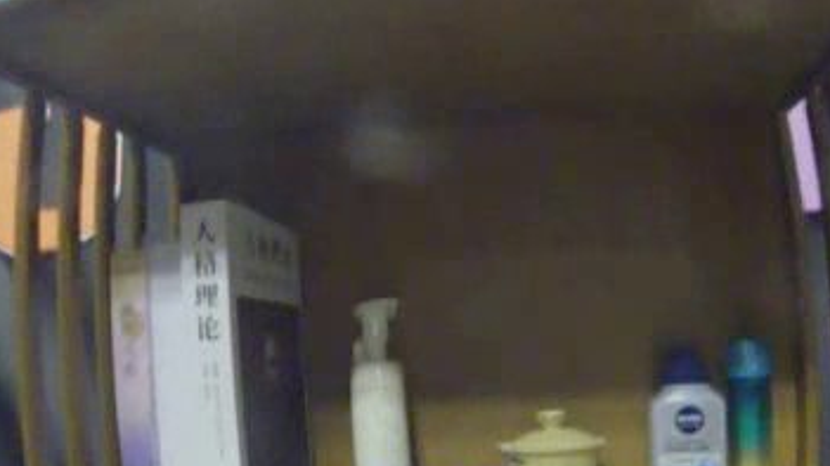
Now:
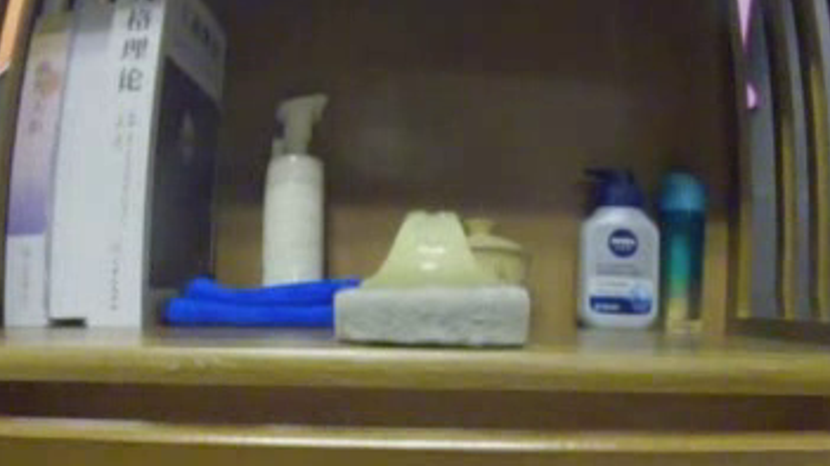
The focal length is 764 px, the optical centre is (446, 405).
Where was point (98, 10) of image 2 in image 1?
[166, 251]
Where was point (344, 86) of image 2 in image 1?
[417, 271]
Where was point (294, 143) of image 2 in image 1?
[373, 348]
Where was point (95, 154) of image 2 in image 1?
[188, 400]
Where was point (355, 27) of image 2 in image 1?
[420, 212]
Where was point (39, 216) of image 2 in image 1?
[147, 454]
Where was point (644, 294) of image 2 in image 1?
out of view
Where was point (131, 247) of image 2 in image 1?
out of view
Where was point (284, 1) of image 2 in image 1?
[349, 188]
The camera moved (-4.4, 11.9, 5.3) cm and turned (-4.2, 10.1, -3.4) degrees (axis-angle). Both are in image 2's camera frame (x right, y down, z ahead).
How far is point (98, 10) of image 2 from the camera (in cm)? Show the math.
In image 1: (166, 251)
Lens distortion: too large to triangulate
Depth ≈ 38.3 cm
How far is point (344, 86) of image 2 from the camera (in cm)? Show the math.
In image 1: (417, 271)
Lens distortion: too large to triangulate
Depth ≈ 56.0 cm
